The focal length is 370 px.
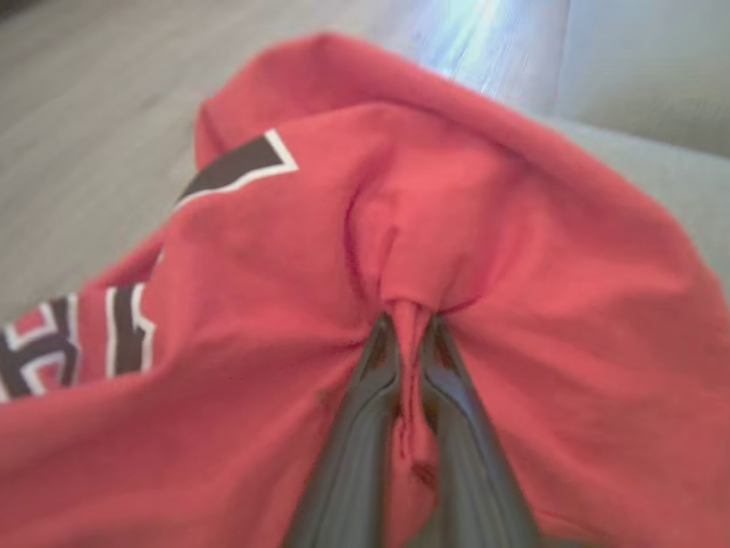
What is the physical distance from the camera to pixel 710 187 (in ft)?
0.533

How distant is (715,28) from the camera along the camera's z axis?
0.306 meters

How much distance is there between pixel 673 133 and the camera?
320 mm

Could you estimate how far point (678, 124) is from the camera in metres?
0.316

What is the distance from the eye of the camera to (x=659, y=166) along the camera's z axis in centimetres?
17.4

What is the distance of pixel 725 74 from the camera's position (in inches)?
11.46

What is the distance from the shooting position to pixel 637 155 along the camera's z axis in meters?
0.180

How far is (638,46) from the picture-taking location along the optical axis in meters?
0.340

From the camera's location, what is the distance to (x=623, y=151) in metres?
0.183
